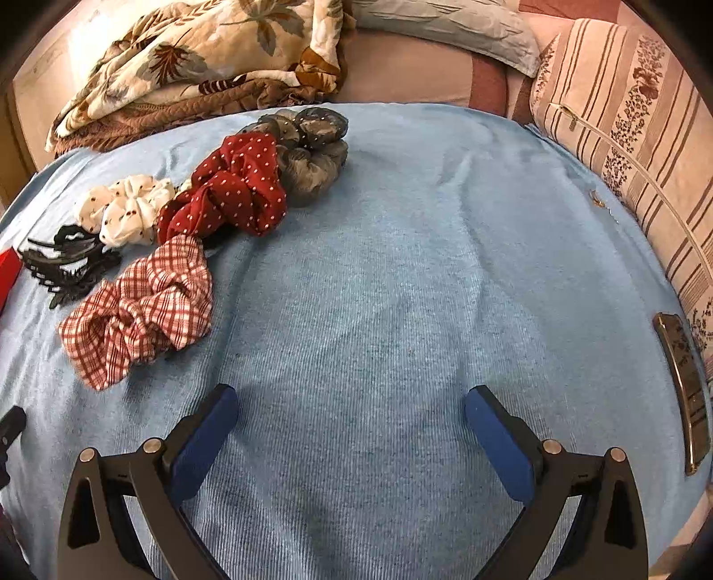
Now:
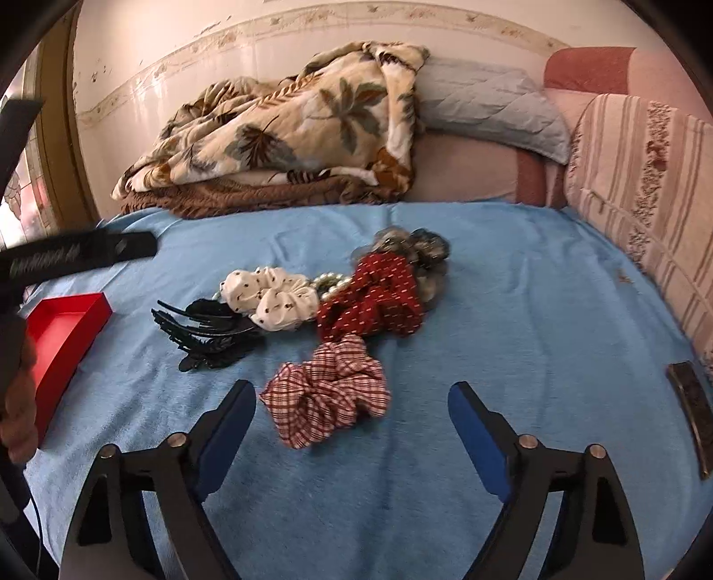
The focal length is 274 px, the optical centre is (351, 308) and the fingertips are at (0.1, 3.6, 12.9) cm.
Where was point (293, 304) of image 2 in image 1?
[137, 210]
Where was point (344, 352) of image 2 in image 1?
[157, 258]
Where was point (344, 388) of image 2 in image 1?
[140, 307]
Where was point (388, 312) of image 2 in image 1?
[227, 199]
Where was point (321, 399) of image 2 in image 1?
[112, 323]
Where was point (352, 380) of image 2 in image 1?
[158, 295]
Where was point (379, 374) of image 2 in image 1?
[191, 285]
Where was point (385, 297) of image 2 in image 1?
[227, 182]
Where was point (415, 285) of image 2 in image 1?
[279, 166]
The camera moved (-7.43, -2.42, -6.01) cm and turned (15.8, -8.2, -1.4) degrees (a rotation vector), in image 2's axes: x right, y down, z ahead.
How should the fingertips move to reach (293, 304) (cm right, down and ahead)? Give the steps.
Match in image 1: (137, 210)
Lens distortion: too large to triangulate
Estimated depth ~ 22.9 cm
Right of the camera = (x - centre x) * depth / focal length = (293 - 351) * 22.9 / 274 = -4.8 cm
Down from the camera = (y - centre y) * depth / focal length = (304 - 308) * 22.9 / 274 = -0.3 cm
From the fingertips = (right, down, depth) - fingertips = (-4.8, -0.3, 22.9) - (0.1, 3.6, 12.9) = (-4.9, -3.9, 10.0) cm
Between the fingers? no
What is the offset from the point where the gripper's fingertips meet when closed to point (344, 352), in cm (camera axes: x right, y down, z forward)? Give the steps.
Match in image 1: (157, 258)
Lens distortion: too large to triangulate
Estimated depth ~ 18.7 cm
Right of the camera = (x - centre x) * depth / focal length = (344 - 351) * 18.7 / 274 = -0.5 cm
Down from the camera = (y - centre y) * depth / focal length = (352 - 308) * 18.7 / 274 = 3.0 cm
From the fingertips = (right, down, depth) - fingertips = (-0.5, 3.0, 18.7) - (0.1, 3.6, 12.9) = (-0.6, -0.6, 5.8) cm
Between the fingers? no
